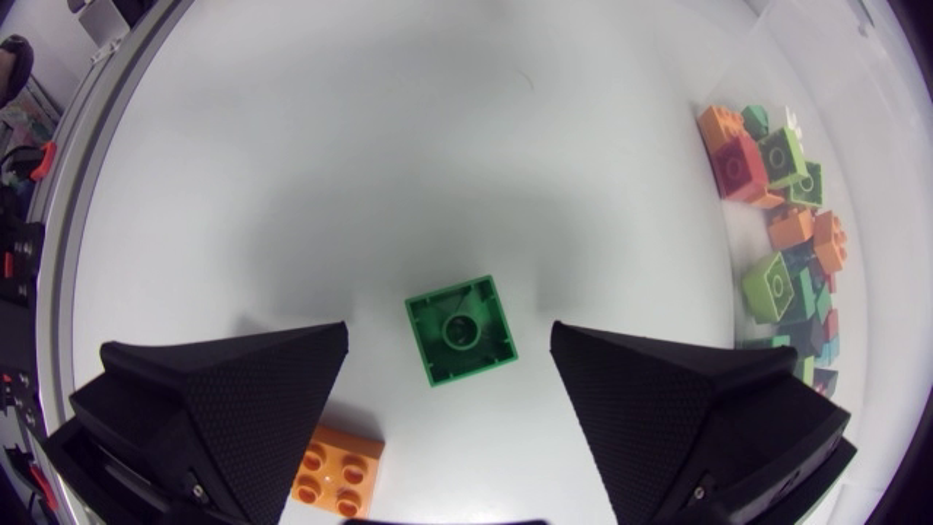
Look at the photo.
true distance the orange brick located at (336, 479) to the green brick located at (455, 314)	0.079 metres
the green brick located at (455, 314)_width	0.032 metres
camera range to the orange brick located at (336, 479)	0.095 metres
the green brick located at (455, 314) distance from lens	0.113 metres
